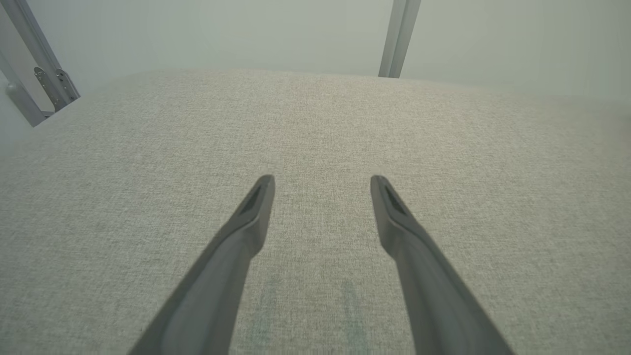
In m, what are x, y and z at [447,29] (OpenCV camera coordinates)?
(0.359, -0.380, 0.640)

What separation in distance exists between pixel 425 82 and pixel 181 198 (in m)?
0.40

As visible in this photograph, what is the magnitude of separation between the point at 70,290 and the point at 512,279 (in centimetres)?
28.0

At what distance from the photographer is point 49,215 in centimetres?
16.9

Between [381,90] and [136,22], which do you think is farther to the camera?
[136,22]

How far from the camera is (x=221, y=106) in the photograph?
11.41 inches

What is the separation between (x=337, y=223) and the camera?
0.18m

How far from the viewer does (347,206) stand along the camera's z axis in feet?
0.61

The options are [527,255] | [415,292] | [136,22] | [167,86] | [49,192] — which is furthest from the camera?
[136,22]

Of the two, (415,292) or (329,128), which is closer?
(415,292)

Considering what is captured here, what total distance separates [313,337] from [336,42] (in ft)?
2.25

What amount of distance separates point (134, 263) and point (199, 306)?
12.9 cm

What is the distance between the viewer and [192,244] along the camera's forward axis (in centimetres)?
16.0

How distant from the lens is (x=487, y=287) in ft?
0.49

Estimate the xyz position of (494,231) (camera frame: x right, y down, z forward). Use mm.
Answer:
(135, 47, 176)

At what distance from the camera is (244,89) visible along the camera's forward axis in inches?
12.94

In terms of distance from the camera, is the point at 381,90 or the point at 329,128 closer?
the point at 329,128

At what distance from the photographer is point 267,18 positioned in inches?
24.27

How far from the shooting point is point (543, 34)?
0.64 m

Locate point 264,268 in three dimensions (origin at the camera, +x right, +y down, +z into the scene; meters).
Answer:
(-0.032, 0.064, 0.152)

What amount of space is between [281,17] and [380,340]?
2.290 feet

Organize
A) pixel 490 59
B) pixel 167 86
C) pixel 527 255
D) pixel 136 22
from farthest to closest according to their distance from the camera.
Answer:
pixel 490 59 > pixel 136 22 > pixel 167 86 > pixel 527 255

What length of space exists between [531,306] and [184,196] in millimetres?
251
